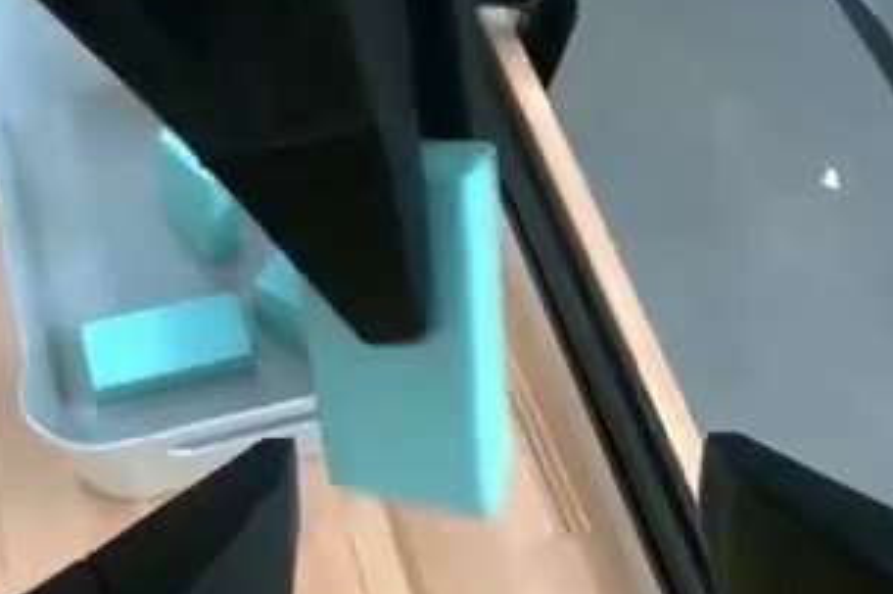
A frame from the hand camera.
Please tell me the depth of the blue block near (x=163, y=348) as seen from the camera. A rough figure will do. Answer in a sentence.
That's 14 in.
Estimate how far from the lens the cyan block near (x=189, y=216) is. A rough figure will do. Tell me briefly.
Around 15 in.
